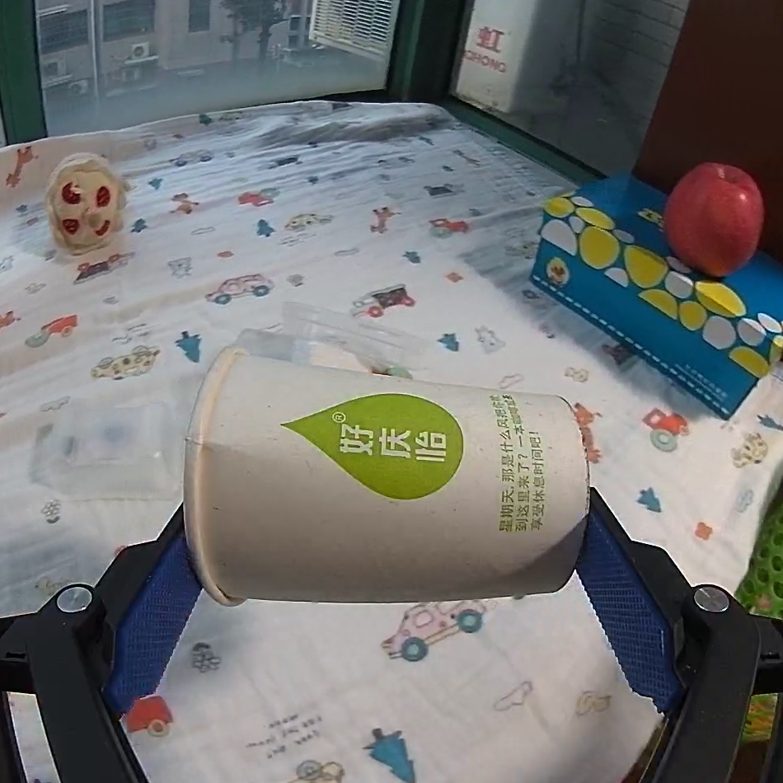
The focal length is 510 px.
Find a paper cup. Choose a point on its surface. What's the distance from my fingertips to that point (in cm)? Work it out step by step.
Where the fingertips would meet: pixel (394, 491), depth ≈ 13.1 cm
Paper cup: pixel (333, 486), depth ≈ 9.5 cm
Forward = object depth − fingertip depth = 9.5 − 13.1 = -3.6 cm
Right of the fingertips ≈ -1.2 cm
Down from the fingertips ≈ -1.0 cm
Straight-line distance = √(forward² + right² + down²) = √((-3.6)² + (-1.2)² + (-1.0)²) = 3.9 cm
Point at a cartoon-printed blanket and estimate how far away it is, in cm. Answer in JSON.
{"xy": [315, 750], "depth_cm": 17.4}
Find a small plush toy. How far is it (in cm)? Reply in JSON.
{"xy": [86, 192], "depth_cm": 36.1}
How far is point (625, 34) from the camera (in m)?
0.958
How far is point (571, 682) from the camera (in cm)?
20.4
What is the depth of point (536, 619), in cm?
23.0
